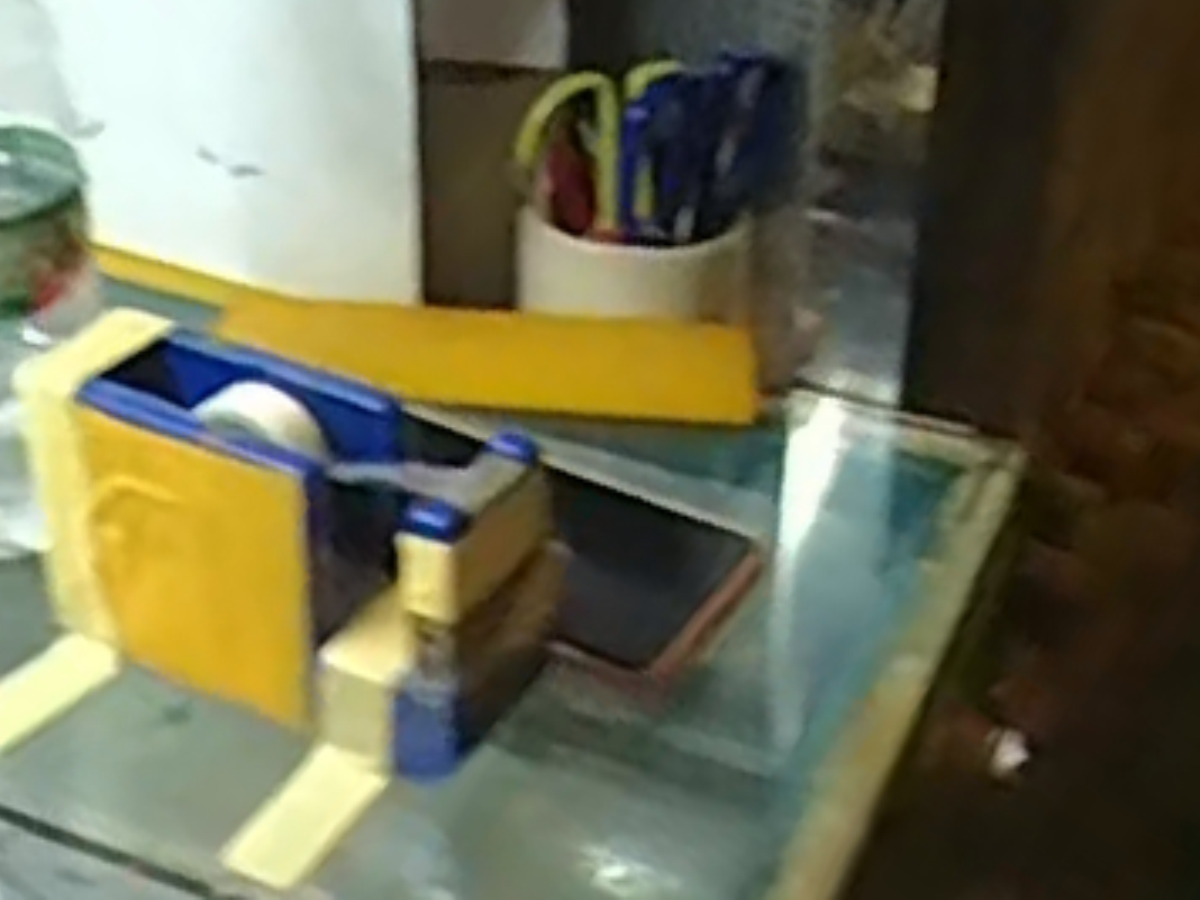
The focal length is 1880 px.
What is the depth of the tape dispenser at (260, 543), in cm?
47.9
